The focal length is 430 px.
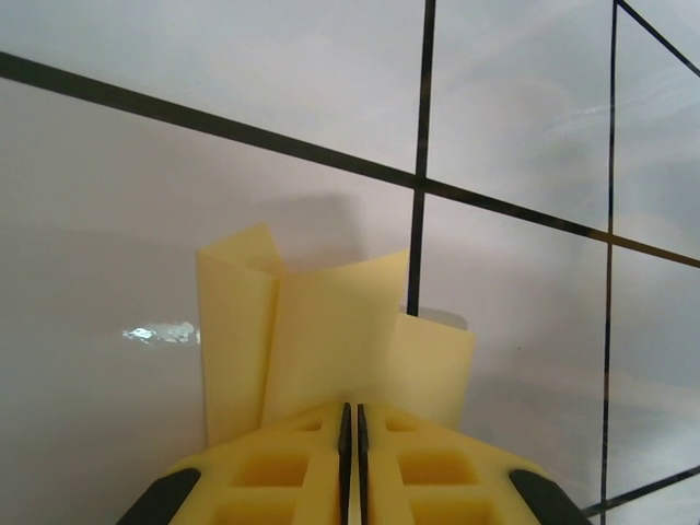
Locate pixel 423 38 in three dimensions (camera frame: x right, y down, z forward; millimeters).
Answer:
(20, -61, 115)

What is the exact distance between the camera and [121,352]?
7.4cm

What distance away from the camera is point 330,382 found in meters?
0.094

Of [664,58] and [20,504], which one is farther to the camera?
[664,58]

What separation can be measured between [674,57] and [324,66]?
203 millimetres

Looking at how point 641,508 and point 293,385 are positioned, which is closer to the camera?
point 293,385

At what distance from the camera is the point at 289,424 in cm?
7.9

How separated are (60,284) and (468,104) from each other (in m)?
0.110

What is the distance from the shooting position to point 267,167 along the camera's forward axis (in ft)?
0.293

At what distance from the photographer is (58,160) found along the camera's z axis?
0.069 meters

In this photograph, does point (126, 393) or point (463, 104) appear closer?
point (126, 393)

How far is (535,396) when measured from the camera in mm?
137

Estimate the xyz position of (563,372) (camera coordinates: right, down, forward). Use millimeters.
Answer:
(74, 37, 146)

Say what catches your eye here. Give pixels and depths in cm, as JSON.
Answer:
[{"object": "folded layers", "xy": [328, 339], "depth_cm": 9.4}]

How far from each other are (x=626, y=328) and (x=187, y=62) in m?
0.180

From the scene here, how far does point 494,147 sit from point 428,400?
0.252ft

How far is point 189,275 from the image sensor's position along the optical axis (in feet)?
0.263

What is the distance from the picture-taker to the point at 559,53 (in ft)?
0.496
